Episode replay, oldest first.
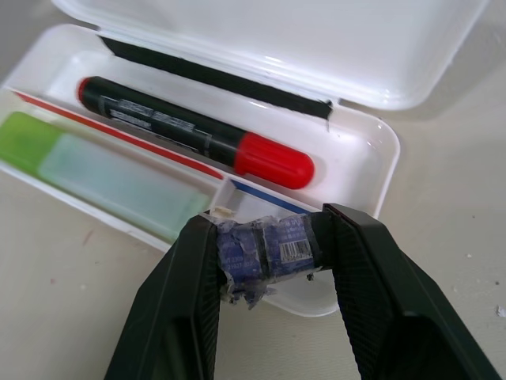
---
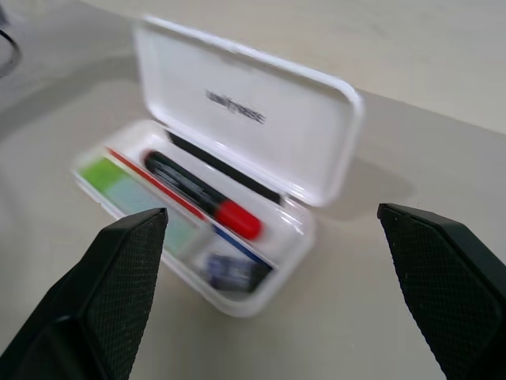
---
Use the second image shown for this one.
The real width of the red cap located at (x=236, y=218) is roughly 17 millimeters.
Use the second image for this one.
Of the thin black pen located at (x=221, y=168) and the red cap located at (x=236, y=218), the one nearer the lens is the red cap.
